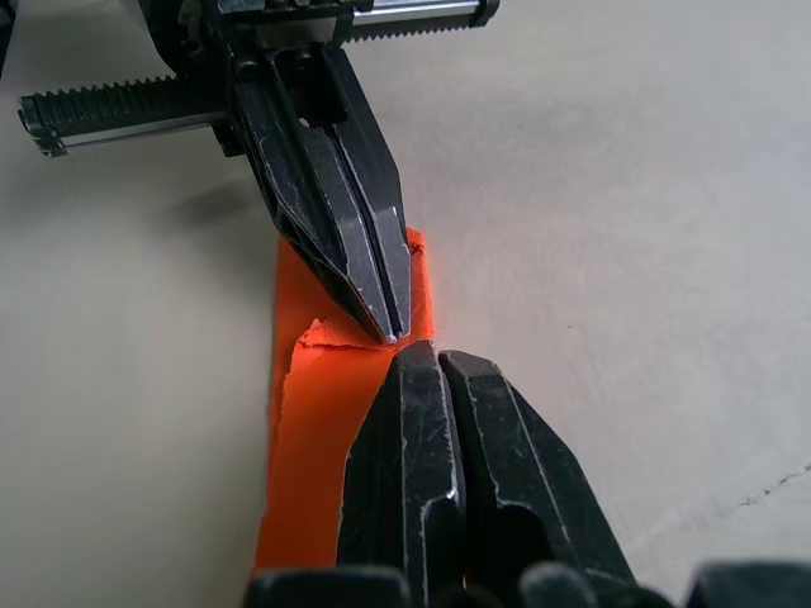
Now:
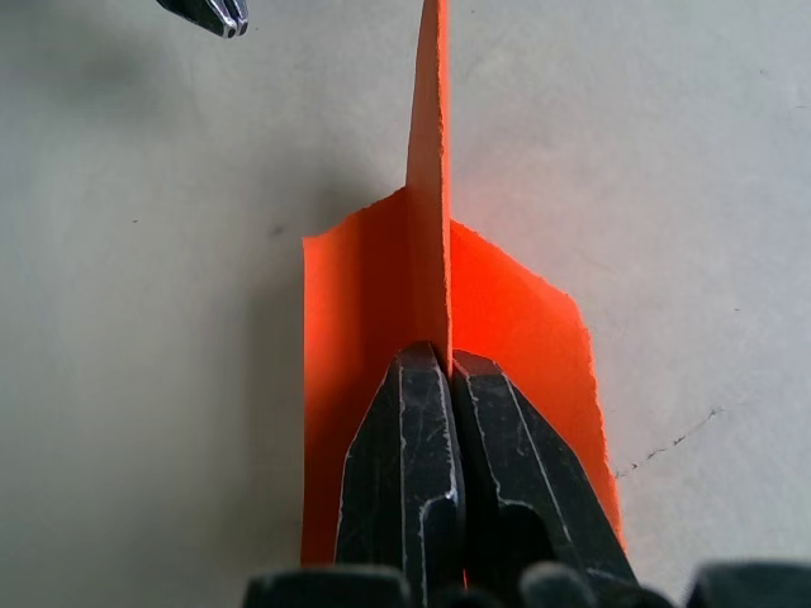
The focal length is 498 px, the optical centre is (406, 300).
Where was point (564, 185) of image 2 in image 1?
[651, 239]
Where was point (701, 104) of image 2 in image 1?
[772, 175]
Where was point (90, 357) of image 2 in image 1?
[151, 384]
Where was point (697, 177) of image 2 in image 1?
[782, 237]
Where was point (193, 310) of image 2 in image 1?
[268, 341]
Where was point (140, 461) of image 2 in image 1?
[197, 502]
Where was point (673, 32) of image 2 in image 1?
[732, 117]
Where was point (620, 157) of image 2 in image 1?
[702, 217]
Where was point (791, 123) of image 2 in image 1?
out of view
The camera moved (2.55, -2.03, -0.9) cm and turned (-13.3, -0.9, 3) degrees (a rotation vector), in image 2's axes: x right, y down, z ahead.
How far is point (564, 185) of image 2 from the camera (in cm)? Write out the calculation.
In image 1: (651, 239)
Lens distortion: small
Without the rotation = (651, 239) rotated by (13.3, 0.9, -3) degrees = (669, 101)
Shift in x = 669 - 564 = 105 px
Pixels from centre = 669 - 406 = 263 px
Depth = (focal length * move right - pixels from centre * move ahead) / shift = (498 * 2.55 - 263 * (-0.9)) / 105 = (1269.9 - (-236.7)) / 105 = 1506.6 / 105 = 14.3 cm
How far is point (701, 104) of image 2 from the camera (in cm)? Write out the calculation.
In image 1: (772, 175)
Lens distortion: small
Without the rotation = (772, 175) rotated by (13.3, 0.9, -3) degrees = (810, 17)
Shift in x = 810 - 701 = 109 px
Pixels from centre = 810 - 406 = 404 px
Depth = (focal length * move right - pixels from centre * move ahead) / shift = (498 * 2.55 - 404 * (-0.9)) / 109 = (1269.9 - (-363.6)) / 109 = 1633.5 / 109 = 15.0 cm
